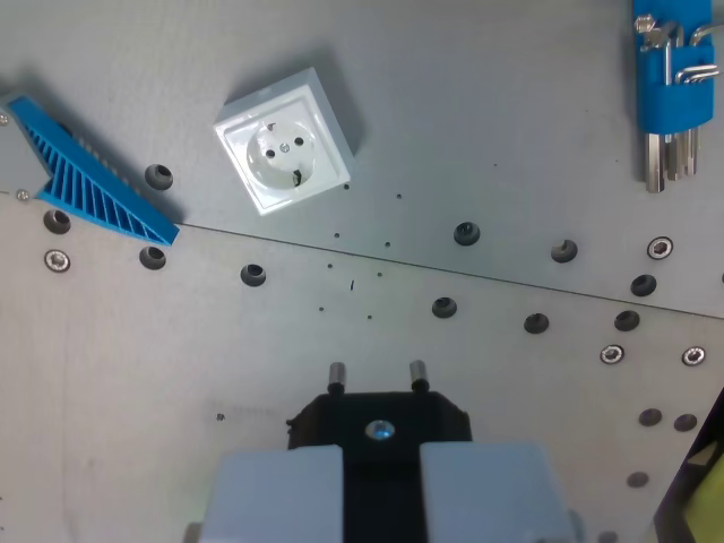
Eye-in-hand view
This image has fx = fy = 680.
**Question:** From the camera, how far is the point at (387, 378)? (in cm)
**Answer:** Its depth is about 53.4 cm.

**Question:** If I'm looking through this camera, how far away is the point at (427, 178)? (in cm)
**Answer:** The camera is 45.7 cm from the point at (427, 178).

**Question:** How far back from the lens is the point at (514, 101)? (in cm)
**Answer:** 43.4 cm from the camera.

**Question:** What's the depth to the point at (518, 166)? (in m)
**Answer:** 0.454 m, roughly.

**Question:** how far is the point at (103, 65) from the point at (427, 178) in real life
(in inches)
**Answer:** My estimate is 8.2 in.

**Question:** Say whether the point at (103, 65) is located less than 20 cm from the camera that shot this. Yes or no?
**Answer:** no

